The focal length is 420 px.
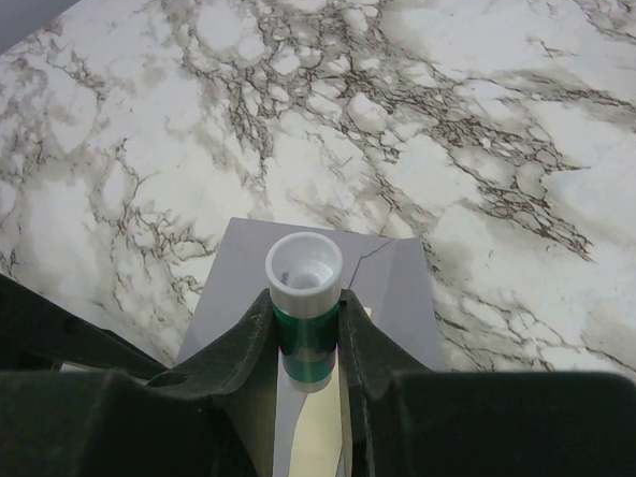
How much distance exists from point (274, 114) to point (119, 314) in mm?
177

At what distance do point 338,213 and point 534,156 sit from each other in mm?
122

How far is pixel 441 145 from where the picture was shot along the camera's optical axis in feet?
0.88

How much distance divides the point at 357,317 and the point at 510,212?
15.8cm

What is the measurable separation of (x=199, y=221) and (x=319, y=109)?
11.8 cm

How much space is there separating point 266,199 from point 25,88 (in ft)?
1.05

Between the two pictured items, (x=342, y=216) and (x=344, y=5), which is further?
(x=344, y=5)

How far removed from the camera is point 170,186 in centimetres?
31.1

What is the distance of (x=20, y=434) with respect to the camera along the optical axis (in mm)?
32

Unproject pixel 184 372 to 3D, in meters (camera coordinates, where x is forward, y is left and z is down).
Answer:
(0.081, 0.026, 0.026)

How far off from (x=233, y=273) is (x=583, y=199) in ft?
0.68

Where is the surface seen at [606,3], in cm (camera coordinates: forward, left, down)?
(28.7, -20.0, -16.2)

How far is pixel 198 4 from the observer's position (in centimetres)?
41.4

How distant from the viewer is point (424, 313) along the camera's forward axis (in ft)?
0.73

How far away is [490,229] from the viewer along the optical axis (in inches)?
9.20

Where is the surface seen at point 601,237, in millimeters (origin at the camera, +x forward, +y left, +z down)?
(216, -149, 0)

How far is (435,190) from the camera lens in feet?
0.83

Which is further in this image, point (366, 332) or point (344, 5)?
point (344, 5)

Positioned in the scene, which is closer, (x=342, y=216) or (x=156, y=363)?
(x=156, y=363)

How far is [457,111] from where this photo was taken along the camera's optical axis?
27.7cm

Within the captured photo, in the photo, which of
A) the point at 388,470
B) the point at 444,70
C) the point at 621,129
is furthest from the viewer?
the point at 444,70

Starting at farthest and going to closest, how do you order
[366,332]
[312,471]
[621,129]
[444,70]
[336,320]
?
1. [444,70]
2. [621,129]
3. [312,471]
4. [336,320]
5. [366,332]

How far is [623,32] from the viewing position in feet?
0.89
